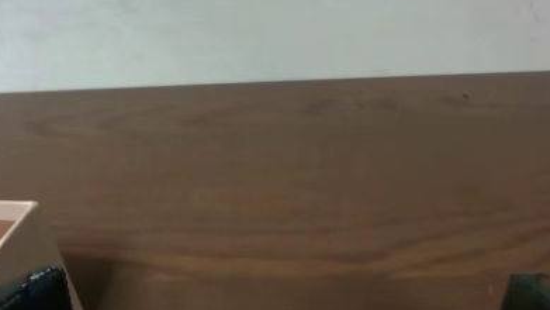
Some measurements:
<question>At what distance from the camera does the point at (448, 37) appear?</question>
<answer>57.6 cm.</answer>
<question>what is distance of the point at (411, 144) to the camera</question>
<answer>46.1 cm.</answer>
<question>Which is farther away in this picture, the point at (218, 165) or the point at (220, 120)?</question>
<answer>The point at (220, 120).</answer>
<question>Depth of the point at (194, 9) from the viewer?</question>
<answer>57.0 cm.</answer>
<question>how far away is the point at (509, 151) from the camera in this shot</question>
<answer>44.0 cm.</answer>
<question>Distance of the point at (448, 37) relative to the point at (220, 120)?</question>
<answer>30.9 cm.</answer>
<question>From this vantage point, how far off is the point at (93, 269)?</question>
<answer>34.3 cm.</answer>
